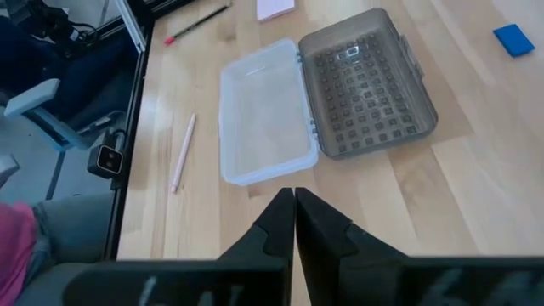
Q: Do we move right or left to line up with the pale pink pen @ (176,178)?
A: left
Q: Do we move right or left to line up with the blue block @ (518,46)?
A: right
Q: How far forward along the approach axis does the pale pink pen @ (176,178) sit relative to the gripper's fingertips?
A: 29.8 cm
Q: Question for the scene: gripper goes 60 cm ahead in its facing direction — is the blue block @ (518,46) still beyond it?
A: no
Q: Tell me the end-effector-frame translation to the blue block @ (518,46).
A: 28.3 cm to the right, 6.3 cm up and 25.8 cm forward
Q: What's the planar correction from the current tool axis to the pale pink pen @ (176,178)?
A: 16.9 cm to the left and 13.4 cm down
